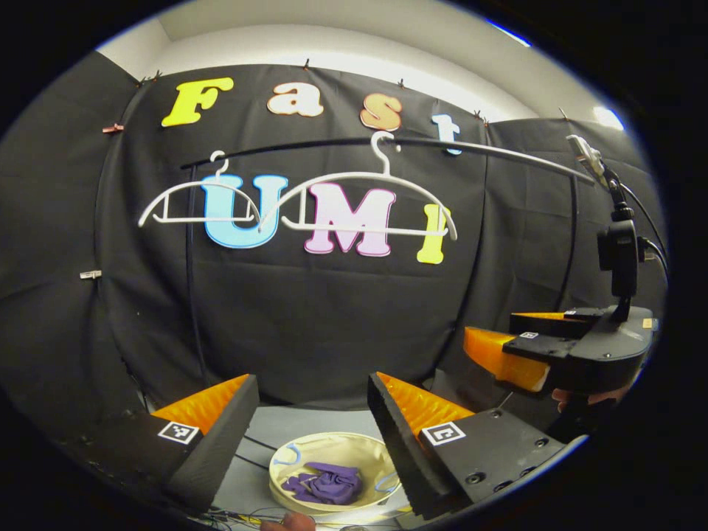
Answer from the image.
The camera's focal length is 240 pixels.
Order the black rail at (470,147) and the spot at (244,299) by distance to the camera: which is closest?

the black rail at (470,147)

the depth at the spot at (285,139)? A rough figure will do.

around 74cm

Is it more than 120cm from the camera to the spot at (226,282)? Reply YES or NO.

NO

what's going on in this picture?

a fisheye view shows black grippers with orange pads in front of a rail with two white hangers, a basket with purple fabric below, and colorful letters on a black curtain behind.

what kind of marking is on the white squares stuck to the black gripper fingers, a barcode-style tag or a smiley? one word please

tag

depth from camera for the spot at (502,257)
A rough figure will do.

around 109cm

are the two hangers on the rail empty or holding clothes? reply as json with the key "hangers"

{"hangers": "empty"}

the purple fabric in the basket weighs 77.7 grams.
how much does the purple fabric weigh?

77.7 grams

